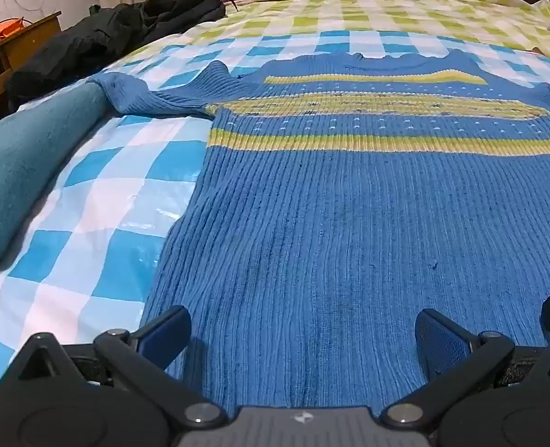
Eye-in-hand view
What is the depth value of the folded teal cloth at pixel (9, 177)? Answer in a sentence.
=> The z-distance from the camera to the folded teal cloth at pixel (9, 177) is 255 mm.
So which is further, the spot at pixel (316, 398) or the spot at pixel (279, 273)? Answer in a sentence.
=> Measured from the camera, the farther of the spot at pixel (316, 398) and the spot at pixel (279, 273) is the spot at pixel (279, 273).
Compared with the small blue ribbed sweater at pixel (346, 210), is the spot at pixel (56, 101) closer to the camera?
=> No
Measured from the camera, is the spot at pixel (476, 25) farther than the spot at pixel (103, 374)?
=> Yes
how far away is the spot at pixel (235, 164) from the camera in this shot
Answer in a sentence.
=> In this image, the depth of the spot at pixel (235, 164) is roughly 269 mm.
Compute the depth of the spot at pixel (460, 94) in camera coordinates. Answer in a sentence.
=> From the lens, the spot at pixel (460, 94) is about 325 mm away.
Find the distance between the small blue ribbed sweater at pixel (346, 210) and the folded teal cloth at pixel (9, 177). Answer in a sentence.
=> Measured in 3D, the distance from the small blue ribbed sweater at pixel (346, 210) to the folded teal cloth at pixel (9, 177) is 306 mm.
